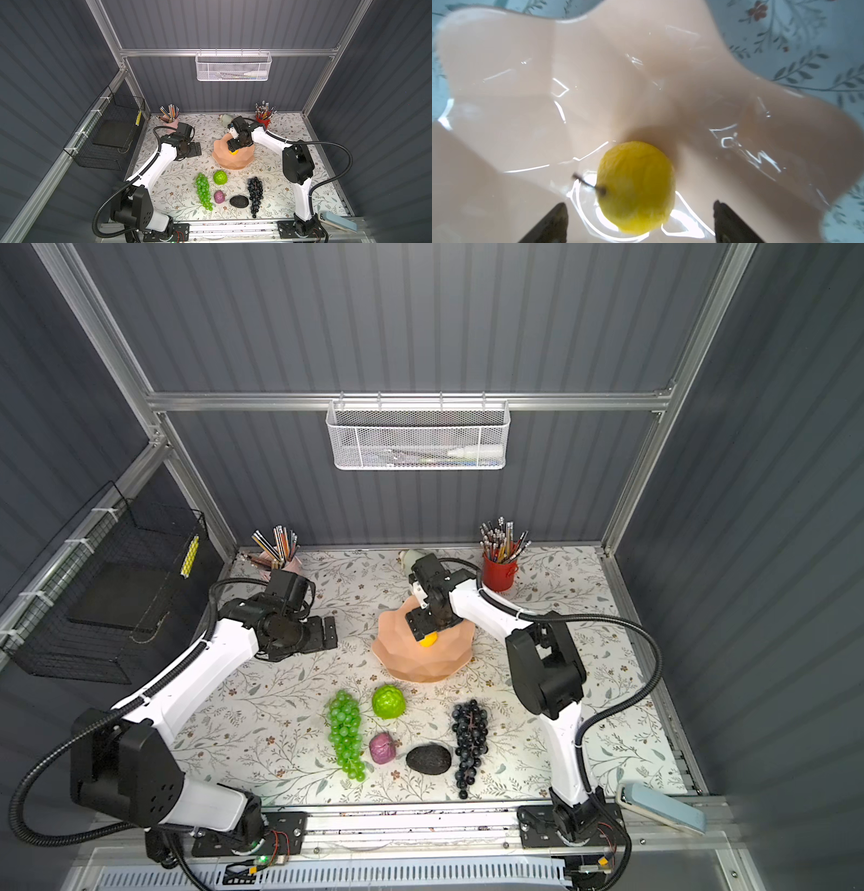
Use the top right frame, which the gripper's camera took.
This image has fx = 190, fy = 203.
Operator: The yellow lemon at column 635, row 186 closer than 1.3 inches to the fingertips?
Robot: yes
